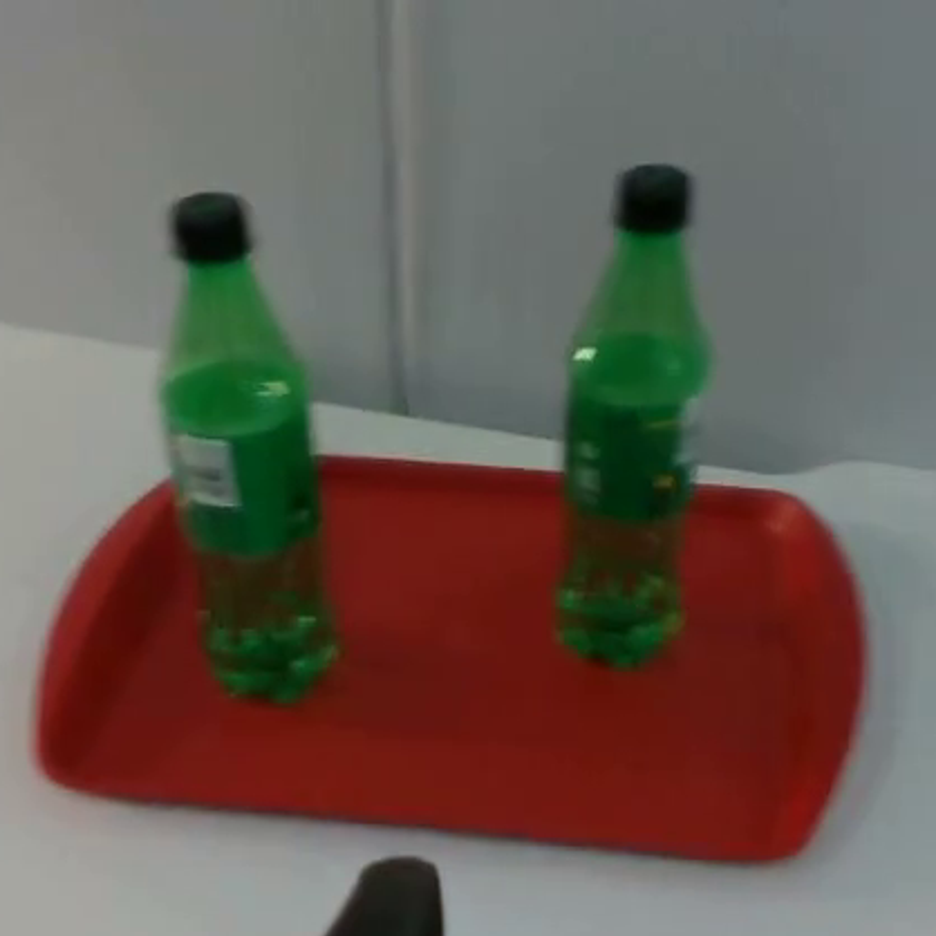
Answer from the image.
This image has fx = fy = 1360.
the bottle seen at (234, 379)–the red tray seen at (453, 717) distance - 7.5 inches.
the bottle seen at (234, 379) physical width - 2.2 inches.
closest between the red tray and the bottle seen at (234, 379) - The bottle.
